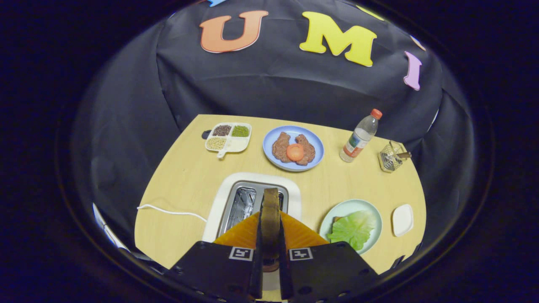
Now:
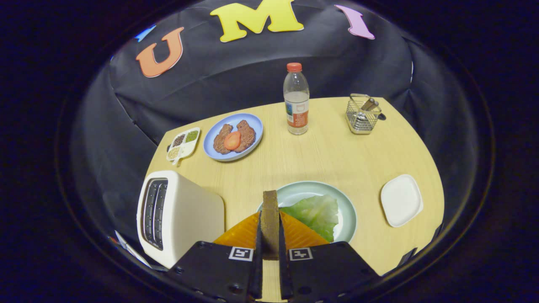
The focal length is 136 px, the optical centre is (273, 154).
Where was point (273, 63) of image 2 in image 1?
[335, 90]
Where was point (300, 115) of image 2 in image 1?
[359, 149]
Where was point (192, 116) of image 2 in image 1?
[233, 108]
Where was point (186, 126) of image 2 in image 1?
[229, 117]
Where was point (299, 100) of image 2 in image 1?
[366, 139]
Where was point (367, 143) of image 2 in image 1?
[389, 179]
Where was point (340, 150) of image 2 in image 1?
[372, 180]
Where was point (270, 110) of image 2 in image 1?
[321, 132]
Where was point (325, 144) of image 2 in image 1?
[363, 174]
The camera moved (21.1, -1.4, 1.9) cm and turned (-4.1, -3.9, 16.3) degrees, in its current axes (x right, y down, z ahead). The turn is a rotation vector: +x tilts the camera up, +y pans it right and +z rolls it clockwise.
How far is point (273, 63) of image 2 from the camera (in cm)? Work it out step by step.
Same point in image 1: (335, 90)
Lens distortion: too large to triangulate
Depth ≈ 45.6 cm
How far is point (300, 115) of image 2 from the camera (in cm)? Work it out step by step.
Same point in image 1: (359, 149)
Lens distortion: too large to triangulate
Depth ≈ 32.9 cm
